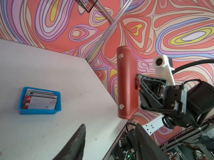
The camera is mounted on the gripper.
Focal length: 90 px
the blue tray at <39, 111> fingertip range: 35.8cm
left or right the credit cards at <40, 102>: Left
camera depth of the credit cards at <40, 102>: 34.2cm
